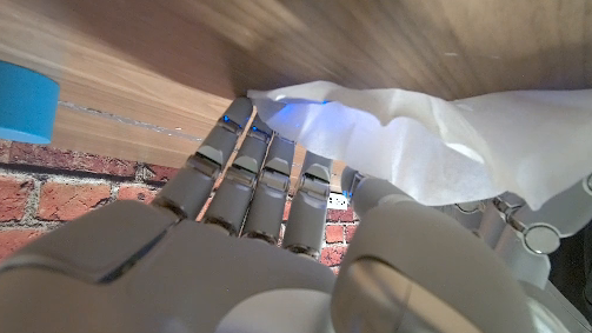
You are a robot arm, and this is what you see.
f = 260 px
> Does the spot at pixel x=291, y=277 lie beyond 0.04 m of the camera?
yes
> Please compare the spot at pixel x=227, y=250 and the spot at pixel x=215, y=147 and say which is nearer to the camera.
the spot at pixel x=227, y=250
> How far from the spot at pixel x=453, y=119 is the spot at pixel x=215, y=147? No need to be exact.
0.11 m
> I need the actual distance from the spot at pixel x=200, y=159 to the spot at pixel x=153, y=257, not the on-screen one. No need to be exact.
0.05 m
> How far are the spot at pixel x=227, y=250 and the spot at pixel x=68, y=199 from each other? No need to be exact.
0.45 m
